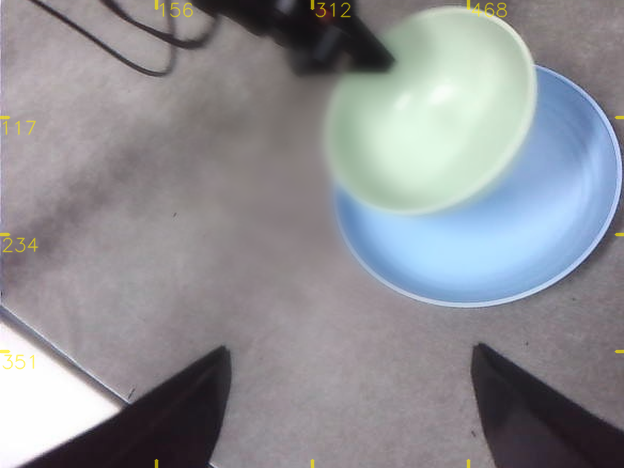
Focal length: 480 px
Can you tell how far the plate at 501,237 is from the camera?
344 millimeters

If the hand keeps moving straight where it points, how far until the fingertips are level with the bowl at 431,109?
257 millimeters

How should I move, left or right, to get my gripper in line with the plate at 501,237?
right

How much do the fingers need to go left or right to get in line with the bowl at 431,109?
right 59 millimeters

